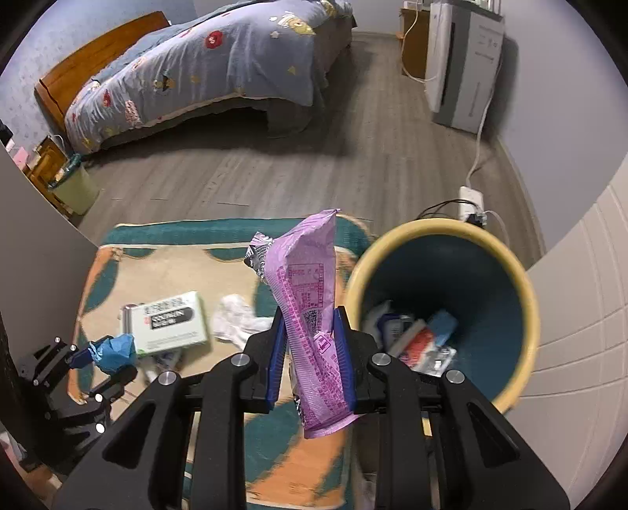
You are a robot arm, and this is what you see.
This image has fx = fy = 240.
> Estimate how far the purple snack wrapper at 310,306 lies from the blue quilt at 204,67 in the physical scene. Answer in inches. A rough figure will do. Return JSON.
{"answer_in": 37}
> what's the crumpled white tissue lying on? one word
Rug
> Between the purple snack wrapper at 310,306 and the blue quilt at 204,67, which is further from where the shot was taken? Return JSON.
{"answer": "blue quilt"}
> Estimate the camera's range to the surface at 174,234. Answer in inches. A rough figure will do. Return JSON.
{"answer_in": 14}
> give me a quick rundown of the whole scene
It's a bedroom with a grey wood-look floor and a bed with a blue patterned quilt at the back. A black gripper is holding a pink-purple wrapper close to an open bin that already has some trash in it. A small white and green box and some crumpled tissue are on the patterned rug to the left.
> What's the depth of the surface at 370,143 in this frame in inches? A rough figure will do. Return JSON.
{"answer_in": 30}
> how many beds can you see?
There is one bed.
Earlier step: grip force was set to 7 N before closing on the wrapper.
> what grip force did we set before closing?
7 N
